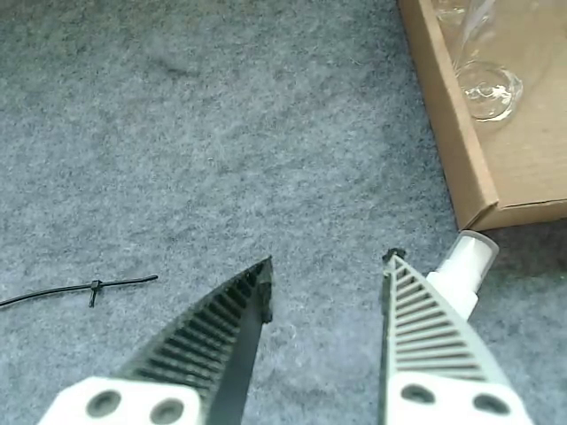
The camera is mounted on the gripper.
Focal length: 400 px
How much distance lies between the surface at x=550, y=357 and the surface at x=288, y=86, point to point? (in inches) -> 7.2in.
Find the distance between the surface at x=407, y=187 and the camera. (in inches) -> 7.8in.
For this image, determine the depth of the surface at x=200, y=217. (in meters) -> 0.214m.
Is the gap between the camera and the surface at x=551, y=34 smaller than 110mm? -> No.
